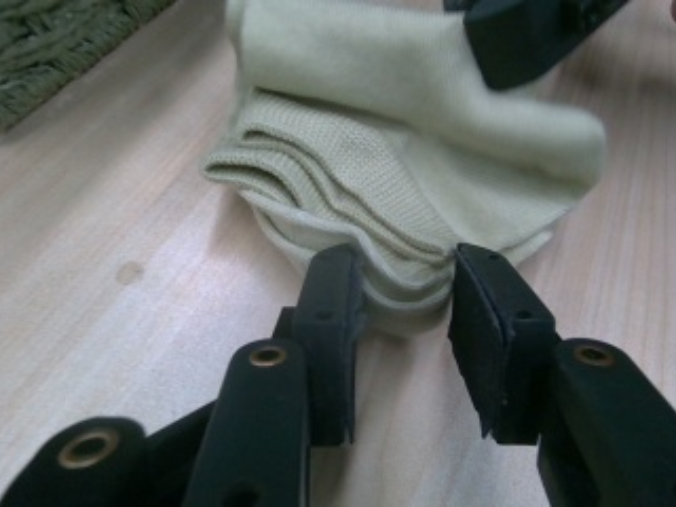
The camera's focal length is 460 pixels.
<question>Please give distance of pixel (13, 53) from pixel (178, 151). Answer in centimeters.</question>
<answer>4.3 centimetres</answer>
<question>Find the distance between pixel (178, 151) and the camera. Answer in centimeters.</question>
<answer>13.2 centimetres</answer>
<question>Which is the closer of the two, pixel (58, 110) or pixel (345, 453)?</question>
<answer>Pixel (345, 453)</answer>
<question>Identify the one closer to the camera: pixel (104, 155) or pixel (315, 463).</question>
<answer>Pixel (315, 463)</answer>
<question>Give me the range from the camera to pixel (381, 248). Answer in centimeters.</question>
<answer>9.6 centimetres</answer>
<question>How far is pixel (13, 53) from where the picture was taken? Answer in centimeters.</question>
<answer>11.5 centimetres</answer>
